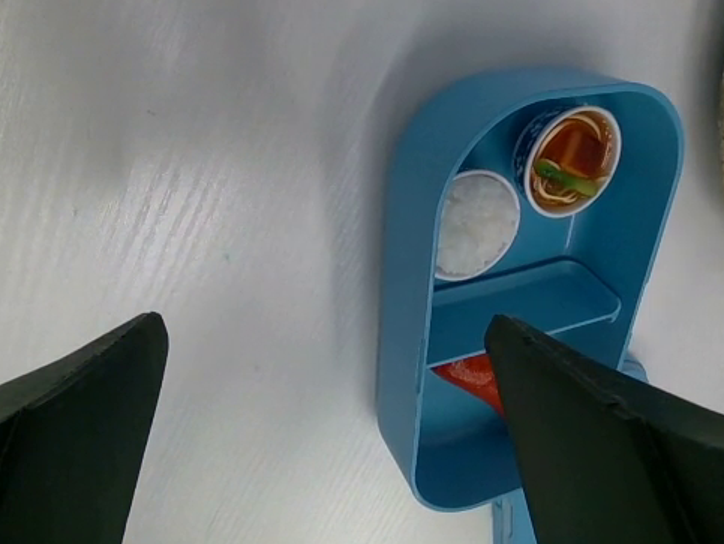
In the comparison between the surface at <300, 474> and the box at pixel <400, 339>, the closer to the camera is the box at pixel <400, 339>.
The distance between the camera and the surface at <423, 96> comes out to 0.206 m.
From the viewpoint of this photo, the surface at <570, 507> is 0.104 m away.
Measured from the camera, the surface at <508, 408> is 0.138 m away.
